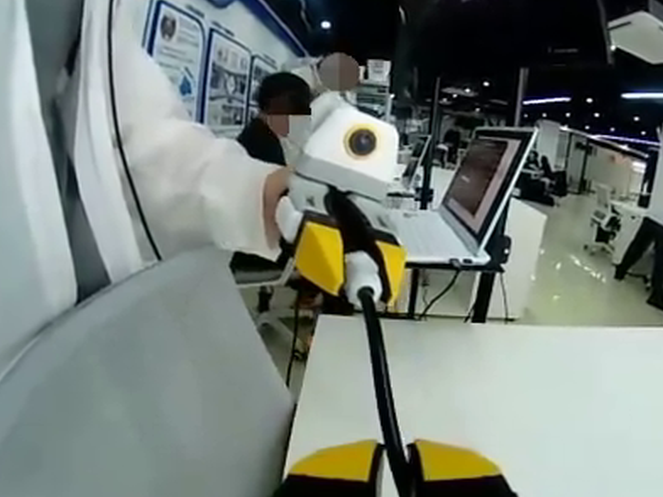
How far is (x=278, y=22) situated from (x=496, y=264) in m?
3.644

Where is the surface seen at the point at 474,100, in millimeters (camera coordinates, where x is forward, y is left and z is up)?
(4298, -1848, 2080)

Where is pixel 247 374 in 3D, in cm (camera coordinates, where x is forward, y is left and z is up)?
(38.0, 9.9, -13.9)

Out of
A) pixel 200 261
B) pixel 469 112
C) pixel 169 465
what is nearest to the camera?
pixel 169 465

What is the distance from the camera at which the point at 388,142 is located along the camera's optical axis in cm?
24.5

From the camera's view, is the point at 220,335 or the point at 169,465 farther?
the point at 220,335

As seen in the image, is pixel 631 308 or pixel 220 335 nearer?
pixel 220 335

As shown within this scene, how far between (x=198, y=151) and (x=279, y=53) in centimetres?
379.9

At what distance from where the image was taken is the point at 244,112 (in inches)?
119.50

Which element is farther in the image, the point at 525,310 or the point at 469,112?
the point at 469,112

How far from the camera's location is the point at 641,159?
12.133ft

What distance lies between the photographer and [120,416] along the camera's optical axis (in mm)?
222

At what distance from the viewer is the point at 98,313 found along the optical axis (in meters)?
0.236

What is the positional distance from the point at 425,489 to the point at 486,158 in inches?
27.77

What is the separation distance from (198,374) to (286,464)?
14.7cm

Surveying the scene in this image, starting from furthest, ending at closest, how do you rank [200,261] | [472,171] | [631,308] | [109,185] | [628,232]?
[628,232]
[631,308]
[472,171]
[200,261]
[109,185]

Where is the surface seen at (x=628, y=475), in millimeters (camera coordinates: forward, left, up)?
(258, -361, -285)

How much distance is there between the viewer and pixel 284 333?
5.806 ft

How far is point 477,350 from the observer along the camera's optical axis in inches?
21.94

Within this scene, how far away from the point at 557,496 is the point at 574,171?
225.24 inches

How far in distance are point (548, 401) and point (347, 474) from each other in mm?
496

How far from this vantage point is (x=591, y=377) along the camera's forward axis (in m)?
0.461

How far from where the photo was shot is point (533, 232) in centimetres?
181.6
